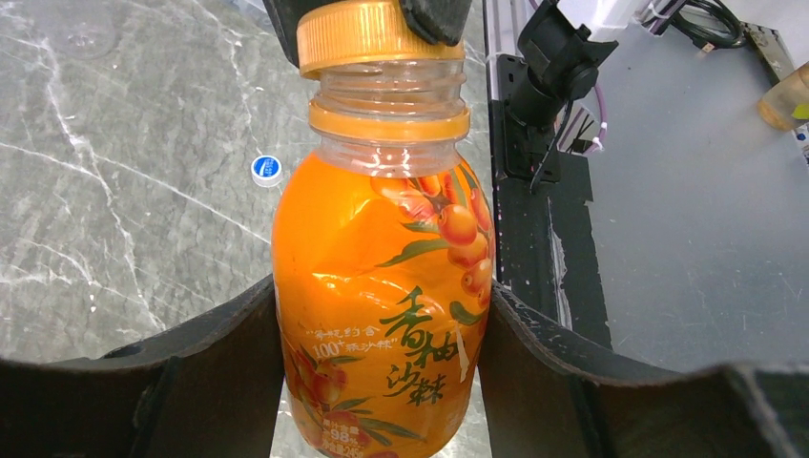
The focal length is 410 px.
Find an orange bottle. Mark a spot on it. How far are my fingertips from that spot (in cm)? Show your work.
Where the fingertips would meet: at (386, 280), depth ≈ 14.9 cm
Orange bottle: at (382, 268), depth ≈ 9.4 cm
Forward = object depth - fingertip depth = 9.4 - 14.9 = -5.5 cm
Right of the fingertips ≈ 0.1 cm
Down from the fingertips ≈ -0.9 cm
Straight-line distance = sqrt(forward^2 + right^2 + down^2) = sqrt((-5.5)^2 + 0.1^2 + (-0.9)^2) = 5.6 cm
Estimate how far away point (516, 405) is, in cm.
9.0
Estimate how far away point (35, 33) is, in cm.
44.5
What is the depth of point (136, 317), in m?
0.345
